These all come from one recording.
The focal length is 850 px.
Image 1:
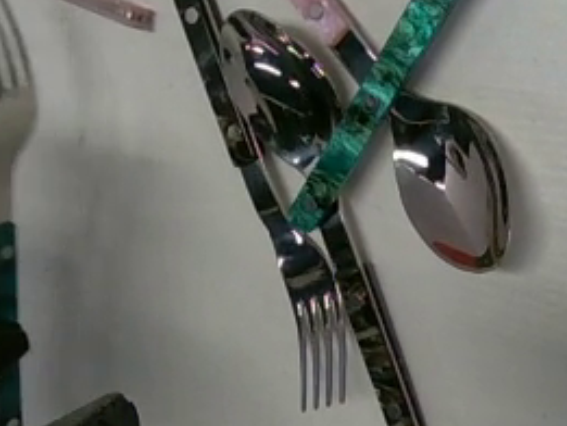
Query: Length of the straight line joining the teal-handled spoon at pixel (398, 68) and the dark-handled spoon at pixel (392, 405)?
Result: 12.6 cm
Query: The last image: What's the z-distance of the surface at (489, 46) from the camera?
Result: 28.2 cm
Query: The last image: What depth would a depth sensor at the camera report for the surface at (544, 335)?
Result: 28.9 cm
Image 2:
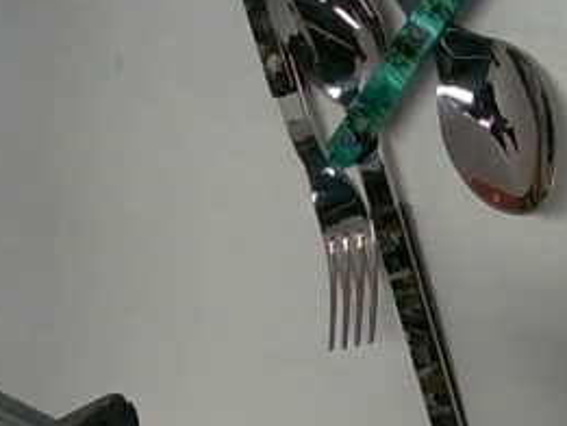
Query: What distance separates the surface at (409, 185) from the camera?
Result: 31.6 cm
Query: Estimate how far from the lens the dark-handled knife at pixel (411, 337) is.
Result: 32.0 cm
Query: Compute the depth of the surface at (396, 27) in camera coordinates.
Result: 30.1 cm
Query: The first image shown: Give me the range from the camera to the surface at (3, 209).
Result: 43.9 cm
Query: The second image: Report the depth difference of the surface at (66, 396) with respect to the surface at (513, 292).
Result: 17.5 cm
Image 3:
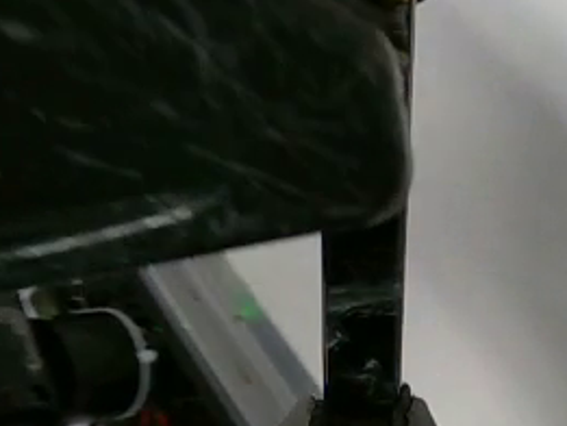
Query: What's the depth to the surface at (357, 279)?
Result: 12.5 cm
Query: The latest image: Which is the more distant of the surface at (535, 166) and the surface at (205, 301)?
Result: the surface at (205, 301)
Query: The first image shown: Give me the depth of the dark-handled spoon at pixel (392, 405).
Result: 32.1 cm
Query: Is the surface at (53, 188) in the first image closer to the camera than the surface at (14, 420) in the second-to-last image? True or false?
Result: true
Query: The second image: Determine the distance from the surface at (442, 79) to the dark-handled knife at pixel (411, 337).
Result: 9.7 cm
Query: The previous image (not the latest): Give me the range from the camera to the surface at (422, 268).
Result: 32.0 cm
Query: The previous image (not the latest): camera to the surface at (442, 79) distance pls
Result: 28.7 cm
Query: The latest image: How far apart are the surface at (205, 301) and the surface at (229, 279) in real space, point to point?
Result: 2.8 cm
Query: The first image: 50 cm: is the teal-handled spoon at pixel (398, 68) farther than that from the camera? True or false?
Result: false
